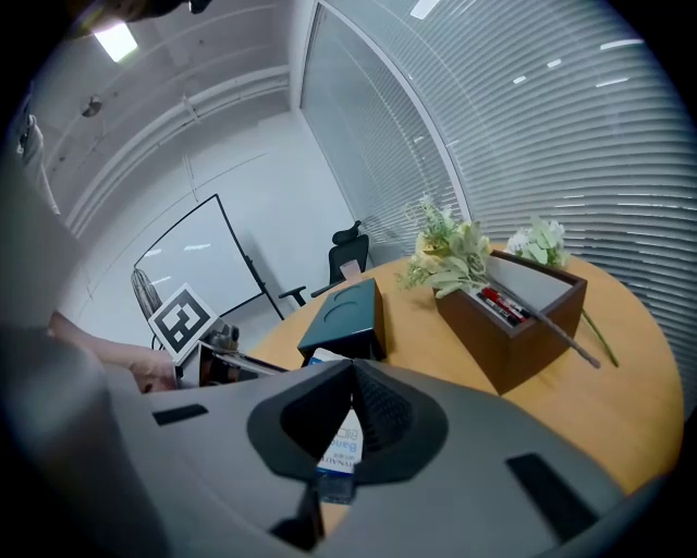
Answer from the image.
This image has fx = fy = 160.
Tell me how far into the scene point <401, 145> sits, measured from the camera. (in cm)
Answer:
~62.1 cm
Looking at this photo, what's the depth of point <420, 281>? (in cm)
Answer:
~29.2 cm
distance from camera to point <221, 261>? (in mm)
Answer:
~1101 mm
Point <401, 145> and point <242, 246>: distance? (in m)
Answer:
~1.553 m
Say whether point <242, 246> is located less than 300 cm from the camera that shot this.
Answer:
yep
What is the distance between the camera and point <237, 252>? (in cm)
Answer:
~111.8 cm
